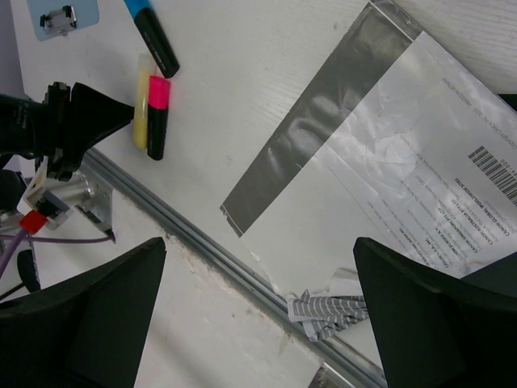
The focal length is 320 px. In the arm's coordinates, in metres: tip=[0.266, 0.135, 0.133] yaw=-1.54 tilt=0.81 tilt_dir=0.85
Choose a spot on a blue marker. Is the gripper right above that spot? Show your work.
Blue marker: pixel (144, 16)
Spot straight below the gripper: (361, 182)
Gap right in the picture ≈ -0.255 m
Gap up in the picture ≈ 0.148 m
Picture right, in the arm's axes = (cos(yaw), sin(yaw)) = (cos(-1.54), sin(-1.54)) = (0.031, -1.000)
Picture up, in the arm's axes = (-sin(yaw), cos(yaw)) = (1.000, 0.031)
Move = gap right · picture right + gap up · picture up = -0.255 · (0.031, -1.000) + 0.148 · (1.000, 0.031) = (0.140, 0.260) m
Goal = tip + move = (0.266, 0.135) + (0.140, 0.260) = (0.406, 0.395) m
Distance to move = √(0.140² + 0.260²) = 0.295 m
Lined up (within 0.02 m)? 0.295 ≥ 0.02, so no
